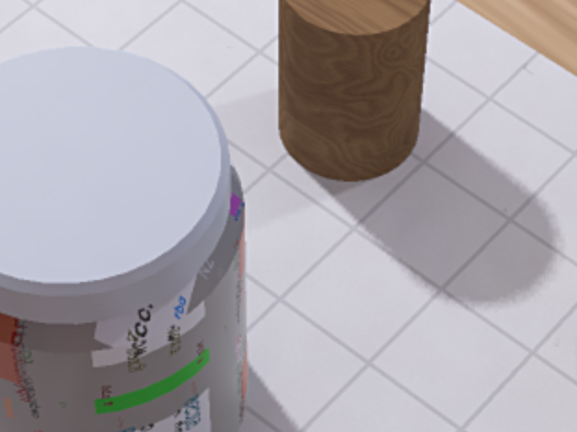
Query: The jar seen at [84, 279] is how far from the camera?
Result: Its depth is about 43.7 cm.
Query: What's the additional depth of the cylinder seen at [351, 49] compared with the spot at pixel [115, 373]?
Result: Just about 7.8 cm.
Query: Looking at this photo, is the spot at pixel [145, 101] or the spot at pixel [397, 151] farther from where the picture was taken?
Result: The spot at pixel [397, 151], by depth.
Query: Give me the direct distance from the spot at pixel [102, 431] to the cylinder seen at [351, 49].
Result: It comes to 12.7 cm.
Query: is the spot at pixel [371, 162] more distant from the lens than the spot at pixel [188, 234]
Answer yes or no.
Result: yes
